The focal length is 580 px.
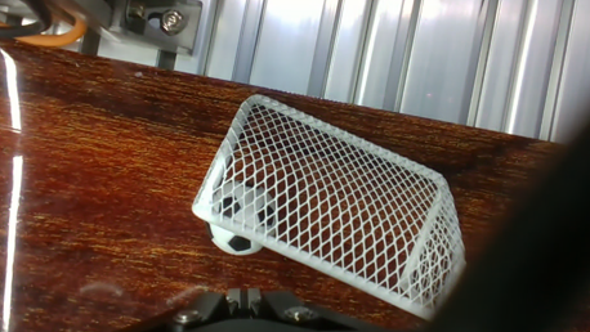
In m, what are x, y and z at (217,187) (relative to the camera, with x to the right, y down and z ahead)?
(-0.032, 0.009, 0.238)

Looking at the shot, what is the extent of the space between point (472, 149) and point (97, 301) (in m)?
0.21

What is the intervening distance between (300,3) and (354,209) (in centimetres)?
11.0

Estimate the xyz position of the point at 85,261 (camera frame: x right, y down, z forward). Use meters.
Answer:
(-0.106, 0.049, 0.291)

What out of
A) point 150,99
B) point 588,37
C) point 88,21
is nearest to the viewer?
point 88,21

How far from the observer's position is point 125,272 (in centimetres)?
29.4

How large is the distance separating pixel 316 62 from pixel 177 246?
11.9 cm

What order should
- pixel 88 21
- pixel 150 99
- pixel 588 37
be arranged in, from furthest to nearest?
pixel 588 37 → pixel 150 99 → pixel 88 21

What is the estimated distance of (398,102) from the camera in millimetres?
306

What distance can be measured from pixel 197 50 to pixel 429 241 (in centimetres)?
15.3

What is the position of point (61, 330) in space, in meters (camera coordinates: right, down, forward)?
(-0.118, 0.083, 0.291)

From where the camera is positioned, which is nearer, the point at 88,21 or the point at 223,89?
the point at 88,21

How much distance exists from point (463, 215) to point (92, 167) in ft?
0.63

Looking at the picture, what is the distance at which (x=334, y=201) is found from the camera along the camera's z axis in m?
0.30

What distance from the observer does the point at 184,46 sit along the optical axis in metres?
0.29

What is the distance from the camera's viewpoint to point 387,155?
30.4 centimetres

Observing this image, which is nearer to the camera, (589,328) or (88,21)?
(88,21)

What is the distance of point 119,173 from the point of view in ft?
0.96

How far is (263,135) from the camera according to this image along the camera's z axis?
0.30m

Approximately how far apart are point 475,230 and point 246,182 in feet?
0.40

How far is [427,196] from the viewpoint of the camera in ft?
1.00

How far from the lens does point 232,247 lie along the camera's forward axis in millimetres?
297

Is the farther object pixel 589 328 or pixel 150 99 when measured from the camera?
pixel 589 328
